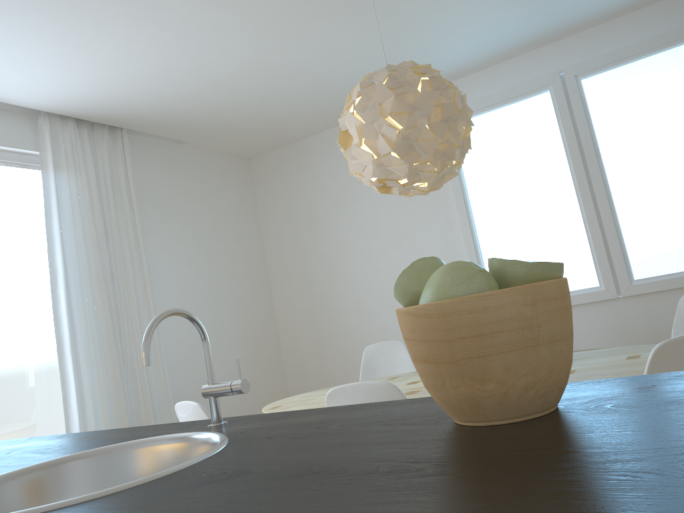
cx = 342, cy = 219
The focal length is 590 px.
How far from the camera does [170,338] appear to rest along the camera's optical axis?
13.9 feet

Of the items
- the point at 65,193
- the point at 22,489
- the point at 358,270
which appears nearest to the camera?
the point at 22,489

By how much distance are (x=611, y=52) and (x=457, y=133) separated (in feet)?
6.65

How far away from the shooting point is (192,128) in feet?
14.7

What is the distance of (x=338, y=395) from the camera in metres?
1.80

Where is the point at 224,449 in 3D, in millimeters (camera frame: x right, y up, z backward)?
(-159, -312, -799)

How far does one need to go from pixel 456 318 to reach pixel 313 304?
454 cm

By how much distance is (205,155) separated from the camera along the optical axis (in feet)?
16.5

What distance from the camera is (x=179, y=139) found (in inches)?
184

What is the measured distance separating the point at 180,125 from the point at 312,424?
12.6 feet

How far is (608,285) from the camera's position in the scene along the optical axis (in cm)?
385

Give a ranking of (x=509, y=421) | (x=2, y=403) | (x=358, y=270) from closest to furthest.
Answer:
(x=509, y=421) → (x=2, y=403) → (x=358, y=270)

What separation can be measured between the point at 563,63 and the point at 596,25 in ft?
1.01

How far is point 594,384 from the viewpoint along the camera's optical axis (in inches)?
30.2

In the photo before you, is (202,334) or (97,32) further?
(97,32)

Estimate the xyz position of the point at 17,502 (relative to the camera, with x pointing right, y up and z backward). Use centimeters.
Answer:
(-50, -44, -91)

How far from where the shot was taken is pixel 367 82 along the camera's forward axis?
105 inches

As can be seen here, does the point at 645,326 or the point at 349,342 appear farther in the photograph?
the point at 349,342

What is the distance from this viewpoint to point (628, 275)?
381 cm

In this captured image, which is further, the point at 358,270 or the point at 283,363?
the point at 283,363

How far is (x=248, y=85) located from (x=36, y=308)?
1.90 meters

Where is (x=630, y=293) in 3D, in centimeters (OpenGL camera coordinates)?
(185, -48, -379)

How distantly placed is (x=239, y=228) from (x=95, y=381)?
1.94 meters
